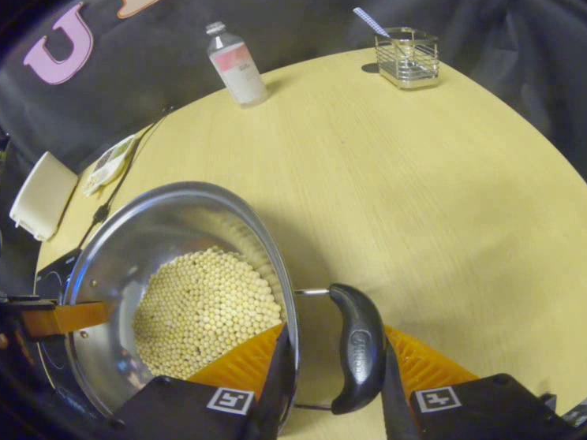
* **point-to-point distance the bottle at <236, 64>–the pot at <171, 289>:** 37.2 cm
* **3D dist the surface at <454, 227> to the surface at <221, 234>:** 19.8 cm
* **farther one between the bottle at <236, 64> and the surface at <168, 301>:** the bottle at <236, 64>
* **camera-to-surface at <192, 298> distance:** 21.2 cm
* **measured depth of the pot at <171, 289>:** 22.5 cm
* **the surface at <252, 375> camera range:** 8.5 cm
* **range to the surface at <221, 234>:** 21.6 cm
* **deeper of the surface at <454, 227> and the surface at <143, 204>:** the surface at <143, 204>
